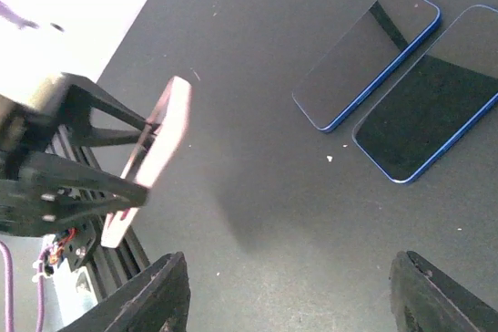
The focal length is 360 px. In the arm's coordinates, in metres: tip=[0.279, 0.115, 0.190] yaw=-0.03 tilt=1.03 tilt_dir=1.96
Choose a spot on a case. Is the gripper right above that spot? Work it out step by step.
Case: pixel (160, 141)
Going straight down, the gripper lands at: (446, 298)
Gap right in the image ≈ -0.139 m
Gap up in the image ≈ 0.098 m
Image right, in the arm's axes = (cos(yaw), sin(yaw)) = (cos(-0.03), sin(-0.03)) = (1.000, -0.030)
Image up, in the arm's axes = (-sin(yaw), cos(yaw)) = (0.030, 1.000)
Move = gap right · image right + gap up · image up = -0.139 · (1.000, -0.030) + 0.098 · (0.030, 1.000) = (-0.136, 0.102) m
Target = tip + move = (0.279, 0.115) + (-0.136, 0.102) = (0.143, 0.217) m
Length of the move = √((-0.136)² + 0.102²) = 0.170 m
Lined up (within 0.02 m)? 0.170 ≥ 0.02, so no
